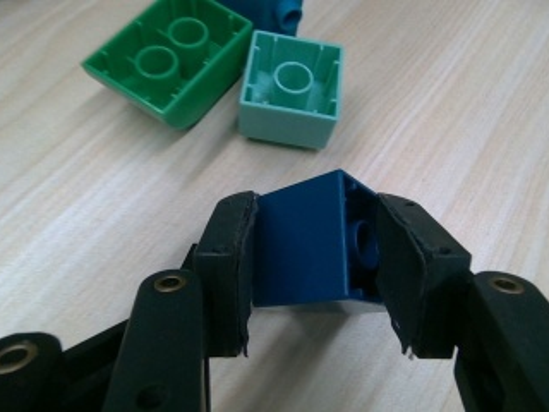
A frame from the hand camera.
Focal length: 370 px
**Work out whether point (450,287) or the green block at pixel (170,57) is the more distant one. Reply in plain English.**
The more distant is the green block at pixel (170,57).

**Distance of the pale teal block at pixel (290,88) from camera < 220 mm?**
Yes.

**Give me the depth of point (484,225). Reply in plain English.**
Roughly 135 mm from the viewpoint.

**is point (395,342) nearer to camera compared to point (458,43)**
Yes.

